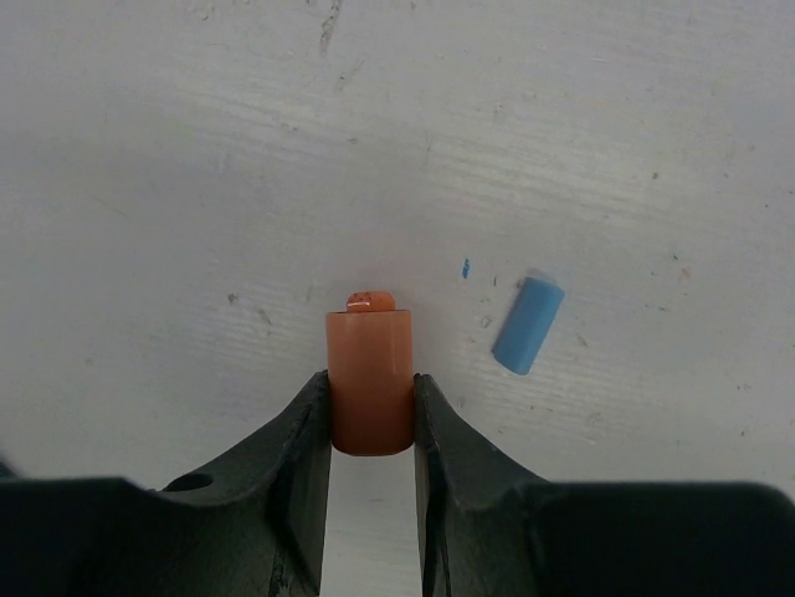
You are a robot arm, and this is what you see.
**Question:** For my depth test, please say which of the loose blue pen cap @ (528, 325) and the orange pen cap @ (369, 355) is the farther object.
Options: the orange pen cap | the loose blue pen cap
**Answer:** the loose blue pen cap

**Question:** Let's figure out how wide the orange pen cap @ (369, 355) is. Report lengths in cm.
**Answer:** 2 centimetres

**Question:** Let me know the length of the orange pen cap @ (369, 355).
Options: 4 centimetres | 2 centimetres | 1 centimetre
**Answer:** 4 centimetres

